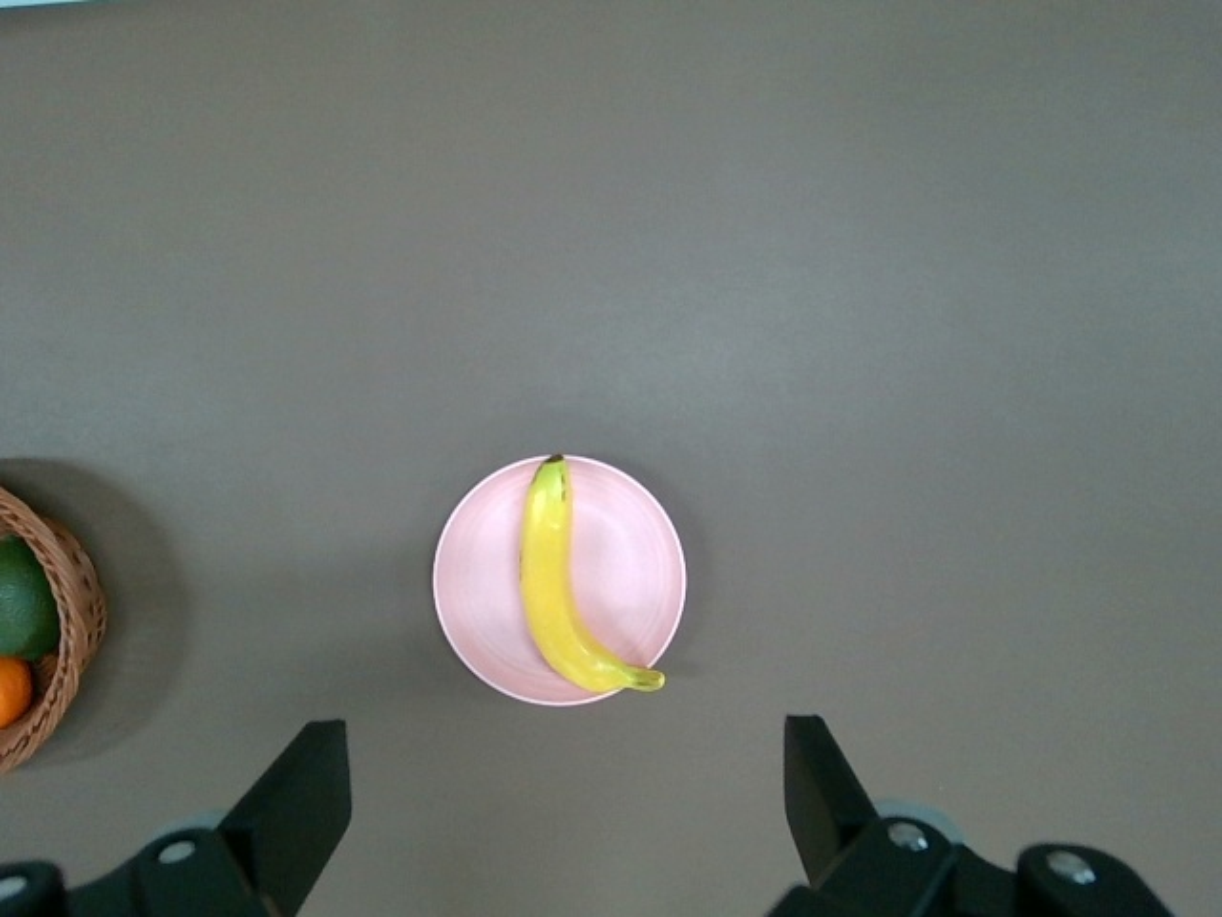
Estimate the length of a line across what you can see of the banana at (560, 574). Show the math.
Physical size ≈ 15.9 cm
Endpoints: (527, 501), (613, 689)
Size in the image = √((613 - 527)² + (689 - 501)²) = 207 px
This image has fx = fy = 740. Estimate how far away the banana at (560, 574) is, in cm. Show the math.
Depth = focal length · physical size / size in the image = 740 · 15.9 / 207 = 56.8 cm
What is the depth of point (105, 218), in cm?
58.8
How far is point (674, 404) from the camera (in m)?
0.599
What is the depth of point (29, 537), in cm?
52.3
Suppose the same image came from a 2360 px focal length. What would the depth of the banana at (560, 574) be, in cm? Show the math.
Depth = focal length · physical size / size in the image = 2360 · 15.9 / 207 = 181.3 cm
